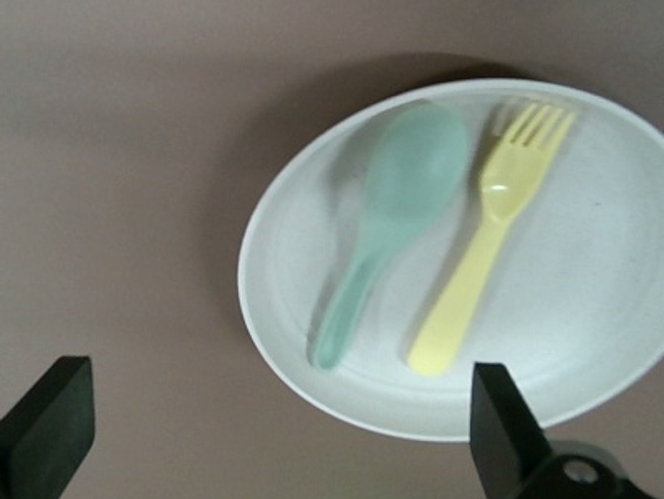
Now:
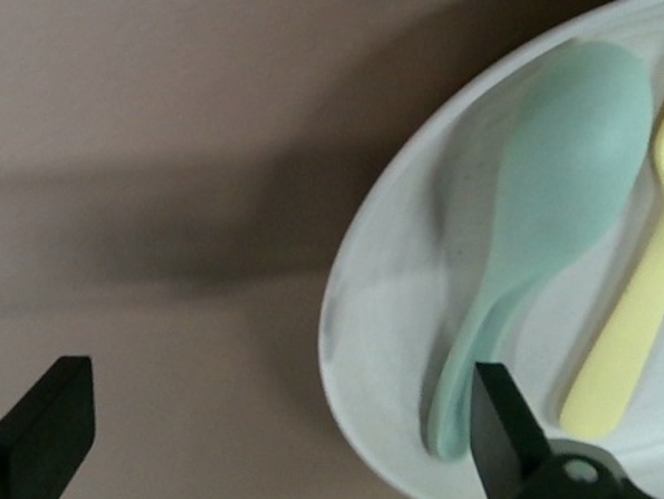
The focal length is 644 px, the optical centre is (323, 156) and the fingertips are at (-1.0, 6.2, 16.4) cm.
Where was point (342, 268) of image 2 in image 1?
[258, 219]
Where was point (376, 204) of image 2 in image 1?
[286, 179]
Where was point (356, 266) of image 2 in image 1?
[269, 219]
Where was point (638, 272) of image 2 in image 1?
[464, 260]
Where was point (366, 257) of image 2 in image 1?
[277, 214]
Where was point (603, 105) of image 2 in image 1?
[442, 142]
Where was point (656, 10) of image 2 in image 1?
[480, 90]
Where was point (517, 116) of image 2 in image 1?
[386, 140]
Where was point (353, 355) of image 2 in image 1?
[263, 283]
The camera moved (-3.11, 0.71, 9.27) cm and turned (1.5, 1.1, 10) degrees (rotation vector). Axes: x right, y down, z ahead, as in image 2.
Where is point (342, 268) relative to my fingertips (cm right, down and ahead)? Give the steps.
Match in image 1: (258, 219)
Lens distortion: small
Corrected for the turn = (258, 219) rotated by (-1.5, -1.1, -10) degrees = (259, 248)
Shift in x = 259 - 342 = -83 px
Pixels from centre = 259 - 323 = -64 px
Depth = (focal length · move right - pixels from centre · move ahead) / shift = (644 · (-3.11) - (-64) · 9.27) / (-83) = (-2002.84 - (-593.28)) / (-83) = -1409.56 / (-83) = 17.0 cm
Right of the camera = (x - centre x) · depth / focal length = (342 - 323) · 17.0 / 644 = 0.5 cm
Down from the camera = (y - centre y) · depth / focal length = (268 - 156) · 17.0 / 644 = 3.0 cm
From the fingertips = (right, down, depth) - fingertips = (0.5, 3.0, 17.0) - (-1.0, 6.2, 16.4) = (1.5, -3.2, 0.6) cm
Between the fingers? no
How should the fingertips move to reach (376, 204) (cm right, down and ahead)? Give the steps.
Match in image 1: (286, 179)
Lens distortion: small
Corrected for the turn = (286, 179) rotated by (-1.5, -1.1, -10) degrees = (280, 203)
Shift in x = 280 - 376 = -96 px
Pixels from centre = 280 - 323 = -43 px
Depth = (focal length · move right - pixels from centre · move ahead) / shift = (644 · (-3.11) - (-43) · 9.27) / (-96) = (-2002.84 - (-398.61)) / (-96) = -1604.23 / (-96) = 16.7 cm
Right of the camera = (x - centre x) · depth / focal length = (376 - 323) · 16.7 / 644 = 1.4 cm
Down from the camera = (y - centre y) · depth / focal length = (204 - 156) · 16.7 / 644 = 1.2 cm
From the fingertips = (right, down, depth) - fingertips = (1.4, 1.2, 16.7) - (-1.0, 6.2, 16.4) = (2.4, -5.0, 0.3) cm
Between the fingers? no
